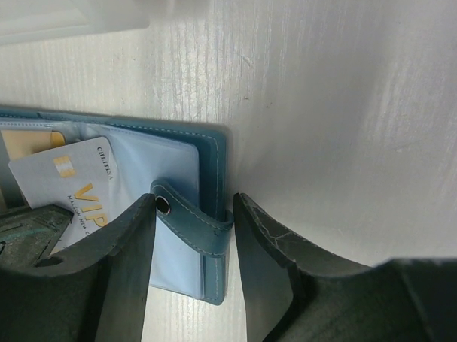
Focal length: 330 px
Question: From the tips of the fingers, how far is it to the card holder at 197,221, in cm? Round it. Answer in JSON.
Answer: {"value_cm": 1}

